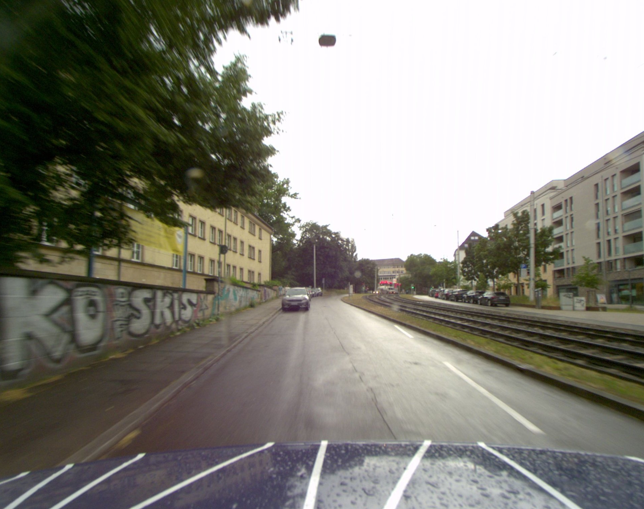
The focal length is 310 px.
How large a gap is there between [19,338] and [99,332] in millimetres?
1598

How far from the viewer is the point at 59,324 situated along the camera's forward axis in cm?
476

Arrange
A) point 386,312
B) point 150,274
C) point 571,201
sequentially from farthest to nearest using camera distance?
point 571,201 > point 150,274 > point 386,312

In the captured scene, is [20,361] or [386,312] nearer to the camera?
[20,361]

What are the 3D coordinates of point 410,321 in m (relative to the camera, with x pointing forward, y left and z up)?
(12.98, -3.83, -2.92)

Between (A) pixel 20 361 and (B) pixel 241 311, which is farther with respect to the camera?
(B) pixel 241 311

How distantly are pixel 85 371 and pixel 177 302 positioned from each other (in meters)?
3.88

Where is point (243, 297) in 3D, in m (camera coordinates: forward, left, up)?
(18.04, 4.66, -2.63)

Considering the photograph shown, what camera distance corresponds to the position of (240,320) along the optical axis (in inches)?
546

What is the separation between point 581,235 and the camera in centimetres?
4800

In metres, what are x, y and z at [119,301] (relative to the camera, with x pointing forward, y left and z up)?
(6.27, 4.20, -1.00)

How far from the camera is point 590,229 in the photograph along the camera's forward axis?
45971 millimetres

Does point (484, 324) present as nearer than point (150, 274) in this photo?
Yes

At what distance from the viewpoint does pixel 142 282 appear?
2397cm

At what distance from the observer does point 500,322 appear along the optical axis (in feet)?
45.5

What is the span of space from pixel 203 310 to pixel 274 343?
371 cm

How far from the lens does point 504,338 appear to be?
8.70m

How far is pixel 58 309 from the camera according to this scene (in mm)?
4794

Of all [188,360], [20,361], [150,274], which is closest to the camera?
[20,361]

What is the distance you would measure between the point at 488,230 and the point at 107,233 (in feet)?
133

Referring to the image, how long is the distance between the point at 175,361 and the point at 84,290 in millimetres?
2169

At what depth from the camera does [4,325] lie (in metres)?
3.91

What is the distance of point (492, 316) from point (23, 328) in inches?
753
